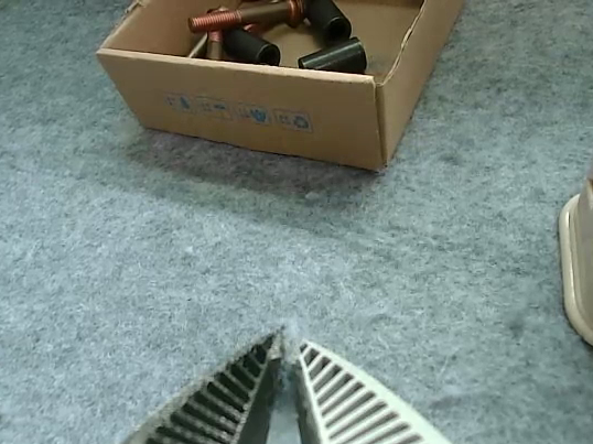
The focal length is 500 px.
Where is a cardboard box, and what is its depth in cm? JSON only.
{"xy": [271, 105], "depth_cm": 22.7}
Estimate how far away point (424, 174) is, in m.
0.231
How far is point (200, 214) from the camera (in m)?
0.246
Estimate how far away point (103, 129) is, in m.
0.298
